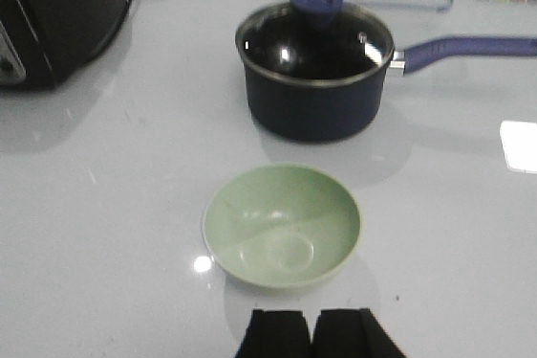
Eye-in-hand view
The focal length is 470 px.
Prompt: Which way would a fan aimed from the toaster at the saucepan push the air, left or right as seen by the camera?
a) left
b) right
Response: b

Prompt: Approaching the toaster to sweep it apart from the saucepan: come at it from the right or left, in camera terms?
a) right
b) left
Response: a

